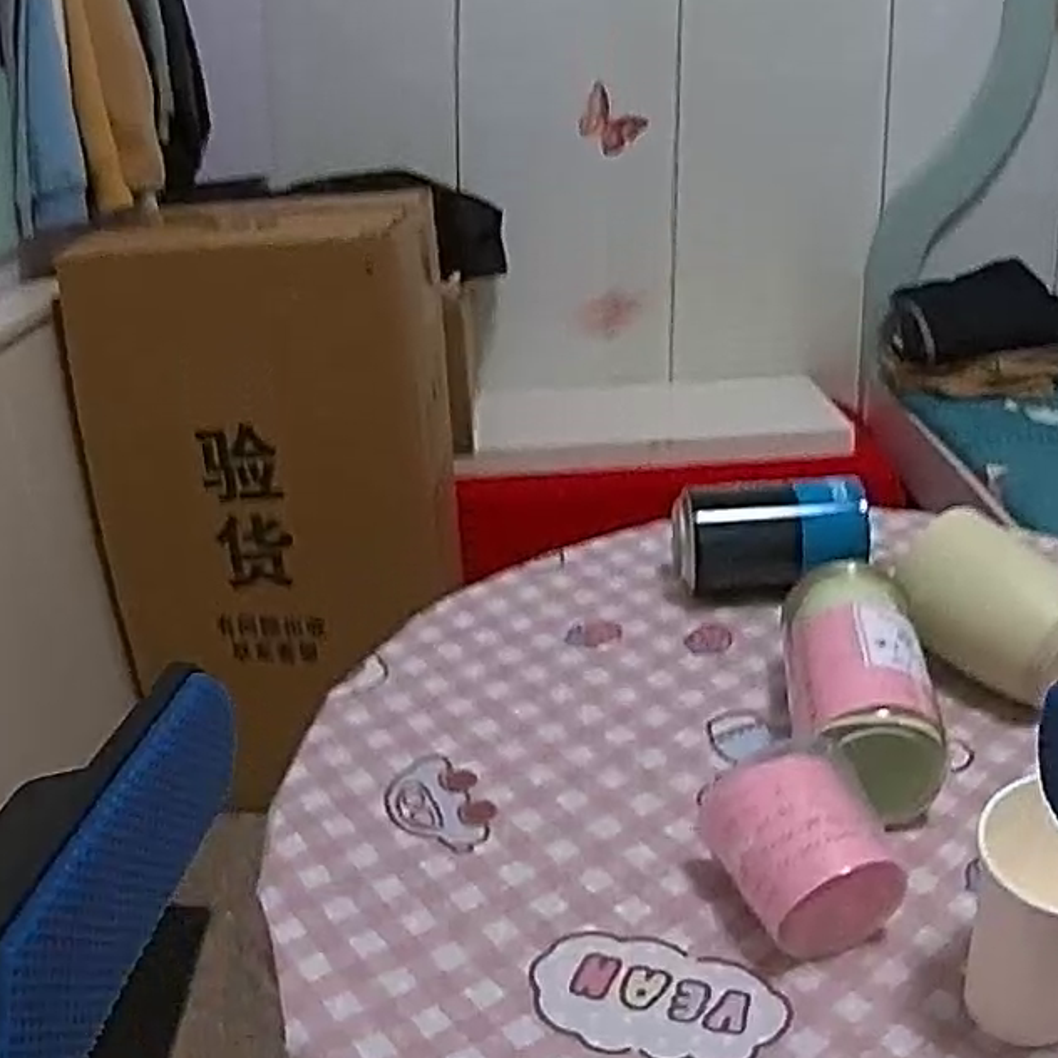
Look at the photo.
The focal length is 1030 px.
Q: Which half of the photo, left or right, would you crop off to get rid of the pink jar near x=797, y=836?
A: right
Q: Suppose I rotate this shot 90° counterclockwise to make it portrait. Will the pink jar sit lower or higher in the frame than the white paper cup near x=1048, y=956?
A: lower
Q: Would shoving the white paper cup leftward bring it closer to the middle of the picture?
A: yes
